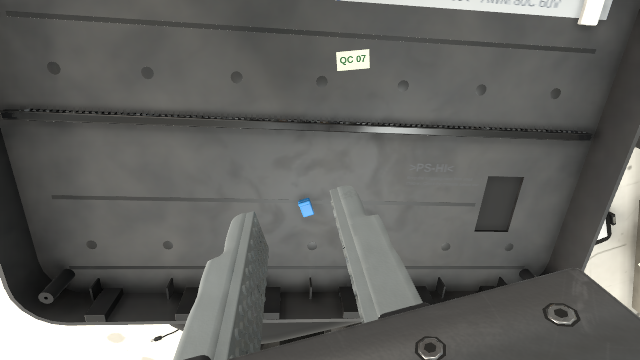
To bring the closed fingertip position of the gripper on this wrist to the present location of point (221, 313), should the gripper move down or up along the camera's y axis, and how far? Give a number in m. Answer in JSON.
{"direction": "down", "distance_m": 0.018}

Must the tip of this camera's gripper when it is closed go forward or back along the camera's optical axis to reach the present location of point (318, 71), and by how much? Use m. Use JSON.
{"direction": "forward", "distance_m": 0.085}

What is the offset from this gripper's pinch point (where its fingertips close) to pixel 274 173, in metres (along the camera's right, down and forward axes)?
(-0.024, -0.022, 0.110)

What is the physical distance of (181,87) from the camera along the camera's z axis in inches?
9.19

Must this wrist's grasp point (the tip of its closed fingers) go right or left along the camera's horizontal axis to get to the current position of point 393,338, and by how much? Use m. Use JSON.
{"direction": "right", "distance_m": 0.021}

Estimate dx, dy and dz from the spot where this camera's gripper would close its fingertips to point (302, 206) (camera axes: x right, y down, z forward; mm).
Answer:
(-4, 3, 118)

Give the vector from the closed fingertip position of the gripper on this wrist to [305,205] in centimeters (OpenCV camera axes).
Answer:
(-0.2, 0.2, 11.8)

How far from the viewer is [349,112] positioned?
0.249 meters

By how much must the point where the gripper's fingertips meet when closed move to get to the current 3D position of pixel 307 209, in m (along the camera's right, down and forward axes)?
(0.000, 0.006, 0.119)

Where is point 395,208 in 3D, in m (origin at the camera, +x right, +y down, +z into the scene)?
(0.060, 0.023, 0.281)

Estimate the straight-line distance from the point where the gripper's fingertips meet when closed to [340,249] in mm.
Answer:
148

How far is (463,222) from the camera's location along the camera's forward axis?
291mm

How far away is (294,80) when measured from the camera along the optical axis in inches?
9.35

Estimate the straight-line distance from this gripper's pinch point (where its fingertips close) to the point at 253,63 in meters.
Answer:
0.128

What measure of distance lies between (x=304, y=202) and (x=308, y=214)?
0.012 m

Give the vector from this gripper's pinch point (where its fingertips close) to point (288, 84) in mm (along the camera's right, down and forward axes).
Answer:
(-12, -81, 87)

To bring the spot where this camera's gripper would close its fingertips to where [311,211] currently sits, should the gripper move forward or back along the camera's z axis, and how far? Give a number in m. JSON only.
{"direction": "forward", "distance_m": 0.120}

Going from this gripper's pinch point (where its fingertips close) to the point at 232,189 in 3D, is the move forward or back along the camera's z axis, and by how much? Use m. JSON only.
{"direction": "forward", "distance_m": 0.112}
